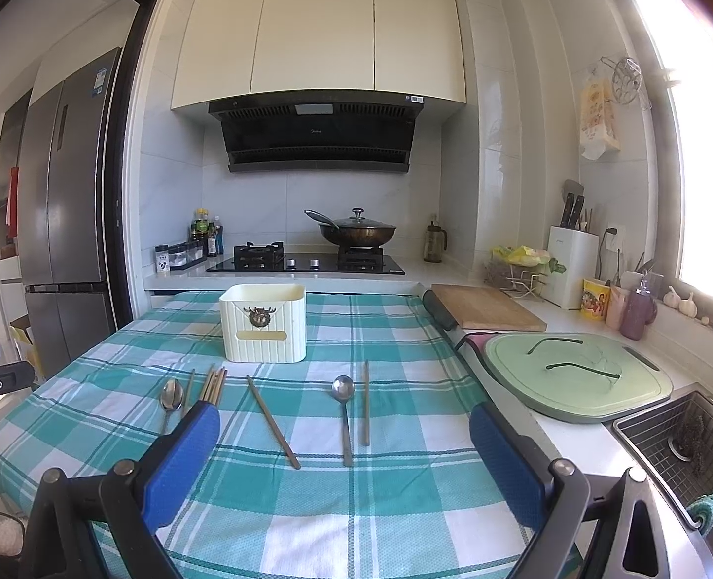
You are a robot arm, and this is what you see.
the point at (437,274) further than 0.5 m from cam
yes
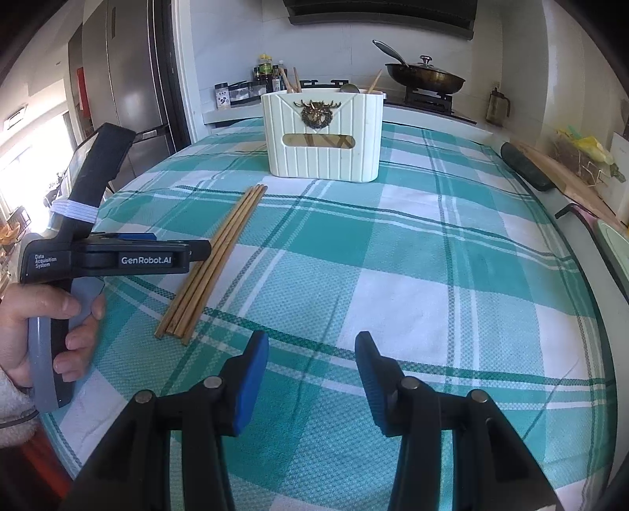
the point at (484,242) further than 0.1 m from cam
yes
